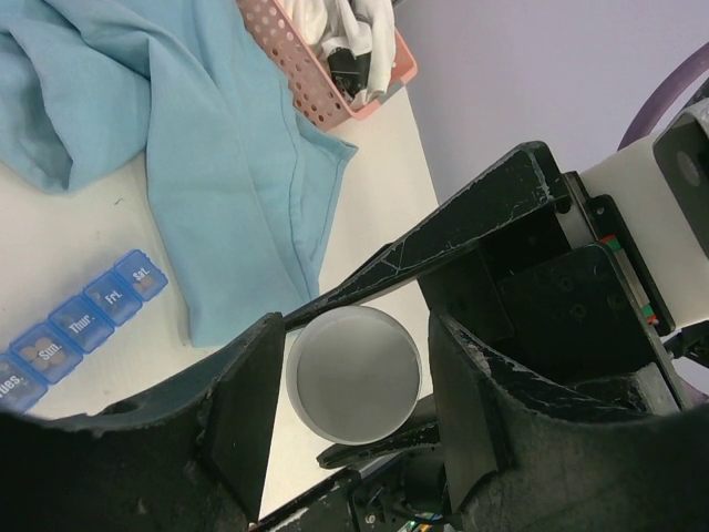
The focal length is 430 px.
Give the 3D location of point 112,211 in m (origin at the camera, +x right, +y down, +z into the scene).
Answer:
(-0.212, -0.046, 0.365)

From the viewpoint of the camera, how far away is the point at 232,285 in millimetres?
396

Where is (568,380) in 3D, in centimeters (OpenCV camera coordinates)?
(7.0, 3.9, 14.6)

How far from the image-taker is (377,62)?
50.8cm

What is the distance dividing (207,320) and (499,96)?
0.586m

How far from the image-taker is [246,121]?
1.423 ft

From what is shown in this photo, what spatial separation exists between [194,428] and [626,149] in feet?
0.467

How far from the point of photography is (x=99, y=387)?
327 mm

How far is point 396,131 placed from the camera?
0.697 m

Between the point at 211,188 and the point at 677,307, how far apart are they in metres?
0.362

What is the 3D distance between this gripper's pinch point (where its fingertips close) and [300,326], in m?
0.031

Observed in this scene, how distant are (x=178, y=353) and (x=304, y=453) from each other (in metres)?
0.167

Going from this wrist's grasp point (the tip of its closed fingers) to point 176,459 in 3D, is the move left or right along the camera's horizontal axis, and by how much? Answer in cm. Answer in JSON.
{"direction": "left", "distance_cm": 2.3}

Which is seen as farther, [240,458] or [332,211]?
[332,211]

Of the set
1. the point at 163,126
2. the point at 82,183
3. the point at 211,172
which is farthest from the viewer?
the point at 211,172

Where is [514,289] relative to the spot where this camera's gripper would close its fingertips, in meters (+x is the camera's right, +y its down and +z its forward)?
(0.060, -0.010, 0.014)

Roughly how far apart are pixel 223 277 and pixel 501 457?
35.7 cm

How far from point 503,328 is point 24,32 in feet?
1.238

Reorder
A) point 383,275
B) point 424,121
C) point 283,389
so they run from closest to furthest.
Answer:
point 383,275
point 283,389
point 424,121

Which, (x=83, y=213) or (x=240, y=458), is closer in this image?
(x=240, y=458)

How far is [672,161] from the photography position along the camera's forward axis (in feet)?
0.395

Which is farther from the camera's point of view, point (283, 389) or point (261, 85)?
point (261, 85)

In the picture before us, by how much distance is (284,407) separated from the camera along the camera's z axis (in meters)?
0.436

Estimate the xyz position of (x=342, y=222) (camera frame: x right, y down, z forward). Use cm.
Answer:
(-2.4, -5.6, 56.2)

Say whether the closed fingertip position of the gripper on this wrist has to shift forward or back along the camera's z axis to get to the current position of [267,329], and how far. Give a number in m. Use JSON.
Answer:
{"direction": "back", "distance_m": 0.026}

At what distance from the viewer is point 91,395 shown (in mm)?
323

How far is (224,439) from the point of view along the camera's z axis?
0.080 metres
